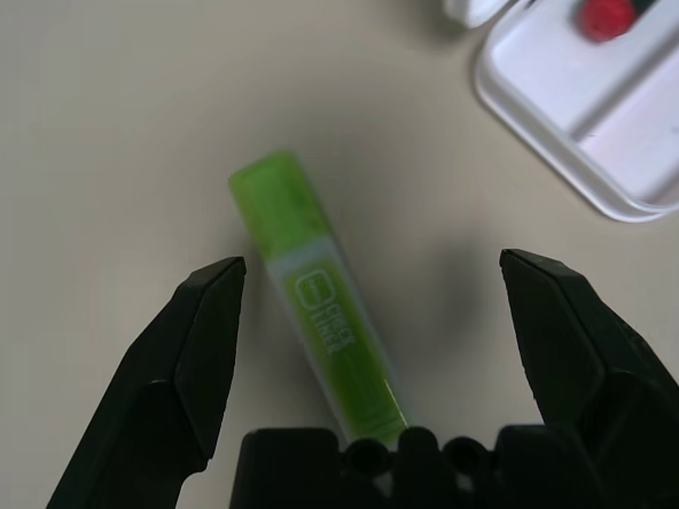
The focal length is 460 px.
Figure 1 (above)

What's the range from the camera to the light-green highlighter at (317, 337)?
About 15.6 cm.
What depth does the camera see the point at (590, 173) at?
About 15.8 cm.
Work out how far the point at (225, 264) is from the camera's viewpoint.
About 11.7 cm.
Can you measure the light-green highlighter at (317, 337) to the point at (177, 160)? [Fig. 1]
About 8.6 cm.
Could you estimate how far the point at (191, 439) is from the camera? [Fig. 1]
About 8.3 cm.
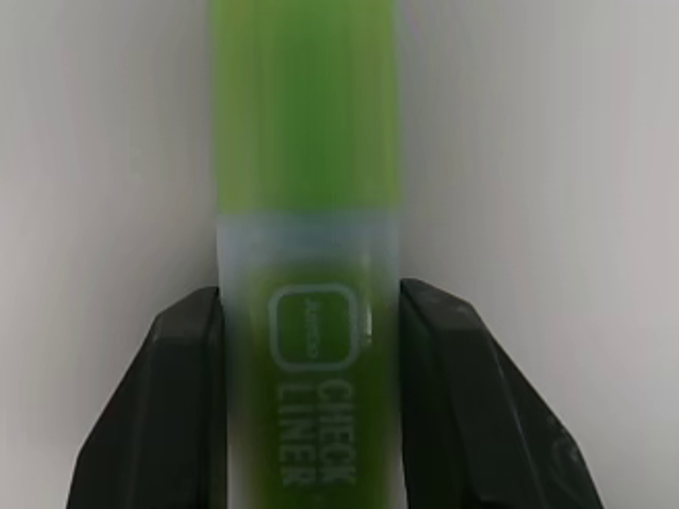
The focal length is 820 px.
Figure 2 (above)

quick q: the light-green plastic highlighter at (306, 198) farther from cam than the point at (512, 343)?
Nope.
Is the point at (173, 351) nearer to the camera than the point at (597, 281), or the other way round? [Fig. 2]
The point at (173, 351).
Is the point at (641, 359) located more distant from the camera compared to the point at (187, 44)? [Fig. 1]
Nope.
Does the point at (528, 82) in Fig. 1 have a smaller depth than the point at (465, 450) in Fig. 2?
Nope.
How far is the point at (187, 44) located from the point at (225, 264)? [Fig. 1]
About 10.6 cm.
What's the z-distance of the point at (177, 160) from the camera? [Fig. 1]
About 17.3 cm.
